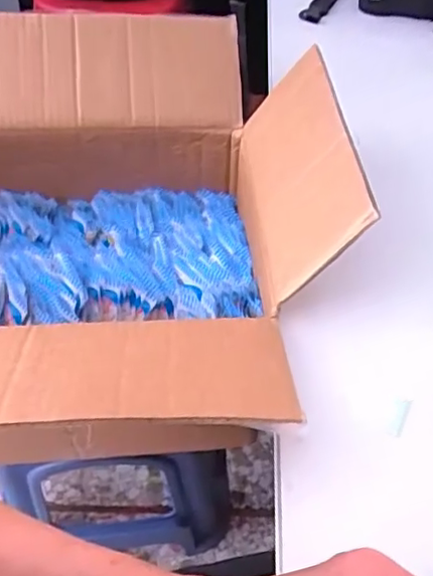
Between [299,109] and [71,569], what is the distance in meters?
0.446

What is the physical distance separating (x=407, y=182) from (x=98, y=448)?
1.643 feet

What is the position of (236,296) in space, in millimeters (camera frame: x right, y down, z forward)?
(20, 8, 614)

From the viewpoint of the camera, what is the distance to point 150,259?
69.4 centimetres

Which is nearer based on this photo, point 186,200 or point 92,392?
point 92,392

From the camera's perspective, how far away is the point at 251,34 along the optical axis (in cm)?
160.5

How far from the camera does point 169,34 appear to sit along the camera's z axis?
0.703m

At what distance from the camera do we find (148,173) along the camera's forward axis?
2.371 ft

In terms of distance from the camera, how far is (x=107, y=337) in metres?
0.472

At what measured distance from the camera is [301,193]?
1.745 ft

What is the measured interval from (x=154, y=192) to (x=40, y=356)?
0.338 m

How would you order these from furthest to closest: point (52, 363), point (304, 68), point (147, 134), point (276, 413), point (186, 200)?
point (186, 200) → point (147, 134) → point (304, 68) → point (52, 363) → point (276, 413)

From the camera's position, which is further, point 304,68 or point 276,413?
point 304,68

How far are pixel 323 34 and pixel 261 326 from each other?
53.8 cm

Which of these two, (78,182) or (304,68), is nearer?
(304,68)

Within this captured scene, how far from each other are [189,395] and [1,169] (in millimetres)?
422

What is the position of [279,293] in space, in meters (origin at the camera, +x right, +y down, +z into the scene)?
(0.053, 0.004, 0.505)

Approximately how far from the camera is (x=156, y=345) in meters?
0.458

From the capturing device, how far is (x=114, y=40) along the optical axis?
2.354 feet

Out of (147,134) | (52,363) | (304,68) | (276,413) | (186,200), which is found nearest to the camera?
(276,413)

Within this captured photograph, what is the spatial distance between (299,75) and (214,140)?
0.132 meters

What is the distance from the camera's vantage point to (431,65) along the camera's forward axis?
2.767 feet

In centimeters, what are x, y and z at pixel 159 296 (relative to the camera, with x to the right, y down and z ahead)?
(-6.2, 0.9, 66.1)
